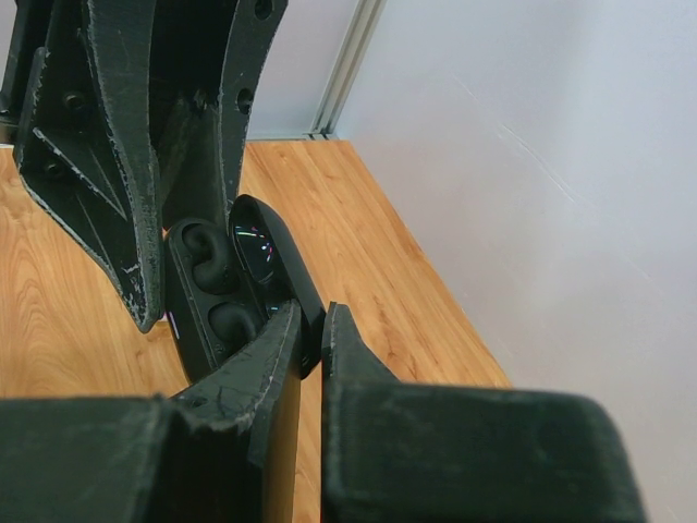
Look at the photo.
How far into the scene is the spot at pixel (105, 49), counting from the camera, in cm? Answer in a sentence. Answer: The spot at pixel (105, 49) appears at a camera distance of 12.9cm.
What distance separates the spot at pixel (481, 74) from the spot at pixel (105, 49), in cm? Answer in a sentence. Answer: The segment joining the spot at pixel (481, 74) and the spot at pixel (105, 49) has a length of 57.9cm.
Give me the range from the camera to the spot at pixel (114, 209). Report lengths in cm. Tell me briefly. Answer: The camera depth at the spot at pixel (114, 209) is 15.7cm.
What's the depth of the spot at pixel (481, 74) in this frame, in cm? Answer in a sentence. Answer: Seen from the camera, the spot at pixel (481, 74) lies at a depth of 62.0cm.
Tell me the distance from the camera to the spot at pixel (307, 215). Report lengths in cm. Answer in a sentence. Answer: From the lens, the spot at pixel (307, 215) is about 71.4cm away.
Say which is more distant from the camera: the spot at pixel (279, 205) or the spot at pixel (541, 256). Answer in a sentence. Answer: Of the spot at pixel (279, 205) and the spot at pixel (541, 256), the more distant from the viewpoint is the spot at pixel (279, 205).
